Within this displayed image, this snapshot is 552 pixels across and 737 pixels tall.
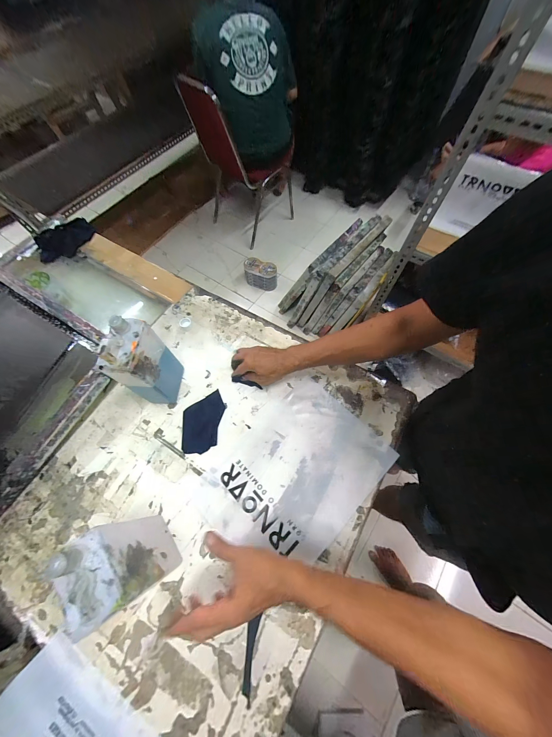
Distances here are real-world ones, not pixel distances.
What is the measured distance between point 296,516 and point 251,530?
8.4 centimetres

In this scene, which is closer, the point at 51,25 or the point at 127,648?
the point at 127,648

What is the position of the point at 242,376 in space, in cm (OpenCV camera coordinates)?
(-7.2, 1.7, 56.2)

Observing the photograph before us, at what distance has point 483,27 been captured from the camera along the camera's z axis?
4.427 feet

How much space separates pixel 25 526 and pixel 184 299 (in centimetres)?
56.1

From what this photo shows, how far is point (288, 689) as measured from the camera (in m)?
0.377

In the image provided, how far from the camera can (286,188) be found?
1.910 metres

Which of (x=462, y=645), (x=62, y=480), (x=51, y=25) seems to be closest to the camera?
(x=462, y=645)

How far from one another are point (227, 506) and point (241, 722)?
27.3 cm

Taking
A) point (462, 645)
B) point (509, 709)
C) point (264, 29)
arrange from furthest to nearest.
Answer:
point (264, 29)
point (462, 645)
point (509, 709)

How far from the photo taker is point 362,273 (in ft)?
3.731

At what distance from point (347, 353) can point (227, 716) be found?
572 millimetres

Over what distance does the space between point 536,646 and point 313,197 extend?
2.242m

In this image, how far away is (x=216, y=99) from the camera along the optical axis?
1.090 m

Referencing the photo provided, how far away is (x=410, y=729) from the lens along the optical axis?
0.524m

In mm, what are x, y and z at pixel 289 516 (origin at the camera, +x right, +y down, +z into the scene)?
(24, 271, 474)

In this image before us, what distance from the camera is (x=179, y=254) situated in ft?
5.585

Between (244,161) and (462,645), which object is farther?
(244,161)

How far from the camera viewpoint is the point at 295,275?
1872 millimetres

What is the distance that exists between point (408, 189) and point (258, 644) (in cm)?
248.0

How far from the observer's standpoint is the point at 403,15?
102.6 centimetres

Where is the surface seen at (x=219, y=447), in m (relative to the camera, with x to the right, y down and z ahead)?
(-0.117, 0.163, 0.530)
